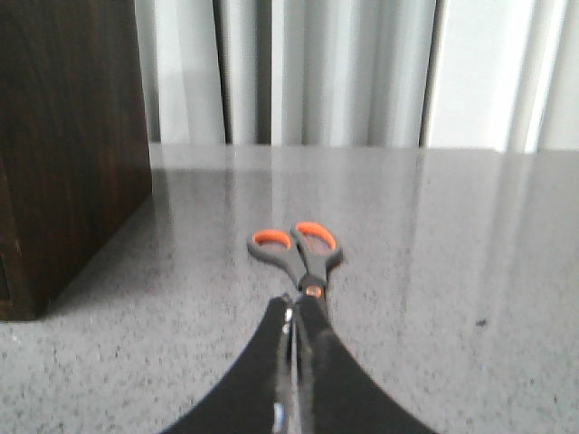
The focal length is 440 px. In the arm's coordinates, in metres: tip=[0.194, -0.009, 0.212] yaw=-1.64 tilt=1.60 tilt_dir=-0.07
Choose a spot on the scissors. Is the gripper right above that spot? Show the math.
Scissors: at (298, 249)
Spot straight below the gripper: below the picture
Error right in the picture ≈ 0.008 m
Error up in the picture ≈ 0.251 m
Picture right, in the arm's axes = (cos(yaw), sin(yaw)) = (cos(-1.64), sin(-1.64)) = (-0.069, -0.998)
Picture up, in the arm's axes = (-sin(yaw), cos(yaw)) = (0.998, -0.069)
Move = error right * picture right + error up * picture up = 0.008 * (-0.069, -0.998) + 0.251 * (0.998, -0.069) = (0.250, -0.025) m
New position = tip + move = (0.194, -0.009) + (0.250, -0.025) = (0.444, -0.034) m
Distance to move = sqrt(0.250^2 + (-0.025)^2) = 0.251 m
Lined up (within 0.02 m)? 0.251 >= 0.02, so no
